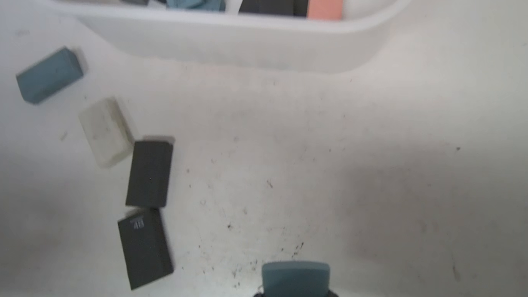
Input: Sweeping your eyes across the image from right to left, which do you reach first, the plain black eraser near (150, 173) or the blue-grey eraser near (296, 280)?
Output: the blue-grey eraser
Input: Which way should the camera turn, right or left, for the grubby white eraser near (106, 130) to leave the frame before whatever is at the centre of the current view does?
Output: right
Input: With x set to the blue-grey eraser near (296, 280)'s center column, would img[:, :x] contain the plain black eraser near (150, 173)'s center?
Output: yes
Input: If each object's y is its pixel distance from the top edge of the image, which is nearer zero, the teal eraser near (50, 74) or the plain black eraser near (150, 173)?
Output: the teal eraser
